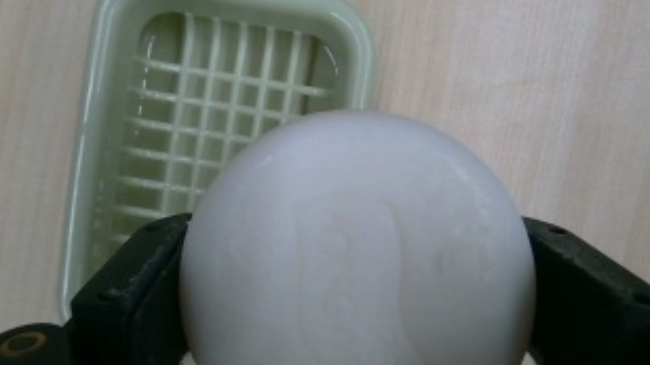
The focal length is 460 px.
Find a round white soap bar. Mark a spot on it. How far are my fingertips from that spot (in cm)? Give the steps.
Where the fingertips would meet: at (347, 245), depth ≈ 11.4 cm
Round white soap bar: at (359, 266), depth ≈ 7.2 cm
Ahead = object depth - fingertip depth = 7.2 - 11.4 = -4.2 cm
Right of the fingertips ≈ -0.1 cm
Down from the fingertips ≈ 0.1 cm
Total distance = √(ahead² + right² + down²) = √((-4.2)² + (-0.1)² + 0.1²) = 4.2 cm
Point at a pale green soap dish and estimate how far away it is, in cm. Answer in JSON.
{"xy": [228, 53], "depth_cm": 15.2}
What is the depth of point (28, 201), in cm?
17.1
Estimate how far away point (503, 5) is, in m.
0.167
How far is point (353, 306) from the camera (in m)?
0.073
